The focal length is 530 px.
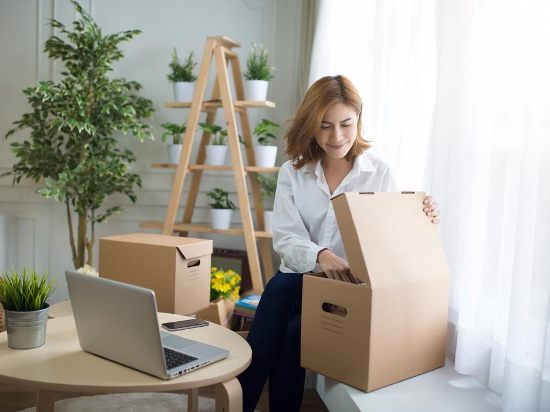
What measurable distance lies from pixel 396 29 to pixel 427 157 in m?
0.62

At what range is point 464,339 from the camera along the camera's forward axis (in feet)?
4.59

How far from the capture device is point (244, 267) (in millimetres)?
3143

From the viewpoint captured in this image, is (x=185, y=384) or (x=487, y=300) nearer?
(x=185, y=384)

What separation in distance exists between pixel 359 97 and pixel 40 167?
2.04 meters

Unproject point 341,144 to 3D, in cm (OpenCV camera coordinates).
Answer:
(23, -21, 178)

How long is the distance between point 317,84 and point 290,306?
0.75m

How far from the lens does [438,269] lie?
4.76 feet

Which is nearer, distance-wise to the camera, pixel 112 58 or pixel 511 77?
pixel 511 77

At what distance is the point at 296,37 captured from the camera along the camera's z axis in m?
3.36

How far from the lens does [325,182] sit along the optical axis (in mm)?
1875

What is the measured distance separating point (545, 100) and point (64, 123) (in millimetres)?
2530

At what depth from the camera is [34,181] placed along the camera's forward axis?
3.36 metres

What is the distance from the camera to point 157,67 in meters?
3.37

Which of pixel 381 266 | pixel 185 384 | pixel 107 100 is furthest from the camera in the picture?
pixel 107 100

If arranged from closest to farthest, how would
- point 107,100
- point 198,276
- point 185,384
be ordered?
1. point 185,384
2. point 198,276
3. point 107,100

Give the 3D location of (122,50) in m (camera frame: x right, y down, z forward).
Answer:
(-0.96, -0.98, 3.32)

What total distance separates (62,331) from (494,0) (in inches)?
56.1

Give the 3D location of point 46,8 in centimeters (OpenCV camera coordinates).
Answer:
(-143, -124, 330)

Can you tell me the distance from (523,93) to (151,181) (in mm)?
2617

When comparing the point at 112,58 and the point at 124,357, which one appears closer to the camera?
the point at 124,357

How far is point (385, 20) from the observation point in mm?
2073

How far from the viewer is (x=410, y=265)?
4.56 ft
